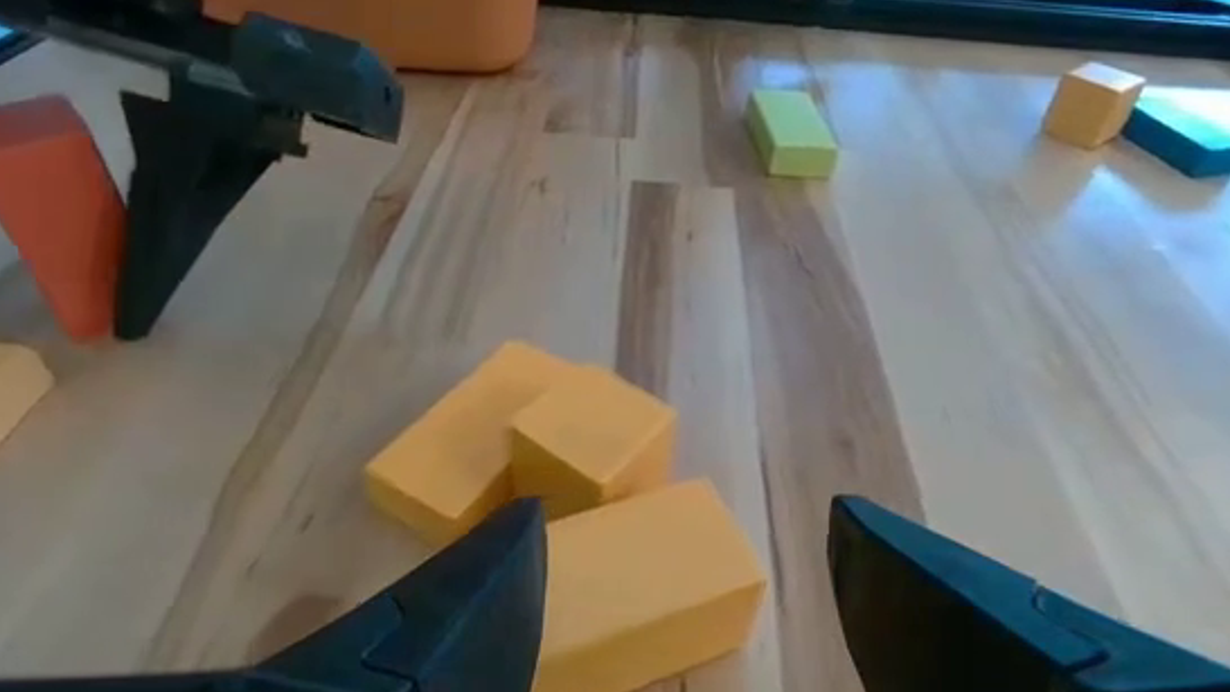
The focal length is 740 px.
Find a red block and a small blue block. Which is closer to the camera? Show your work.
Red block: at (23, 143), depth ≈ 18.9 cm
Small blue block: at (1177, 136), depth ≈ 35.8 cm
Comparison: 18.9 < 35.8
Closer to the camera: red block
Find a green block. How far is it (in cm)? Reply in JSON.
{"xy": [789, 131], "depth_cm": 32.7}
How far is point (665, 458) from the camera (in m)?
0.179
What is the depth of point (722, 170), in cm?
32.9
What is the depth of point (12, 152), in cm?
18.8
